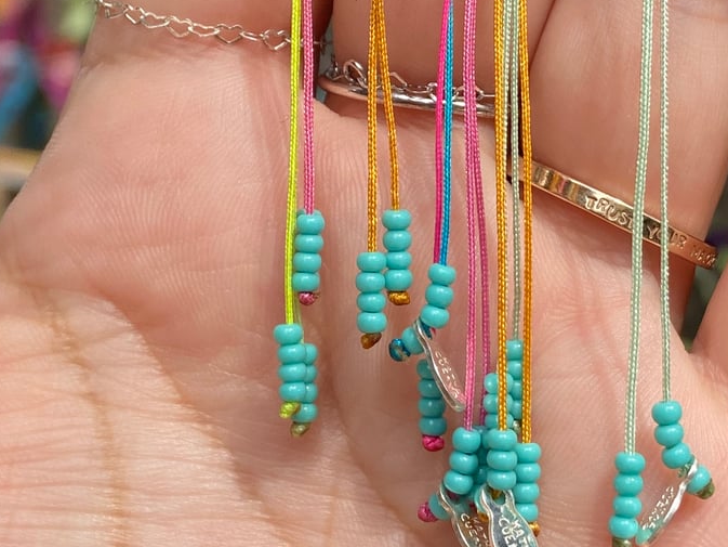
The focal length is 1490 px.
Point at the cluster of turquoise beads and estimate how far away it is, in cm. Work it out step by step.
Location: (296, 377)
Edges: (291, 324), (302, 433)
Size in the image = √((302 - 291)² + (433 - 324)²) = 110 px
Physical size ≈ 1.1 cm
Depth = focal length × physical size / size in the image = 1490 × 1.1 / 110 = 14.9 cm
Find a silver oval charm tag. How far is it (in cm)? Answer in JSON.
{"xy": [511, 537], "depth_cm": 13.9}
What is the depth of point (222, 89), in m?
0.161
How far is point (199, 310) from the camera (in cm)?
15.4
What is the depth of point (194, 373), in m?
0.154
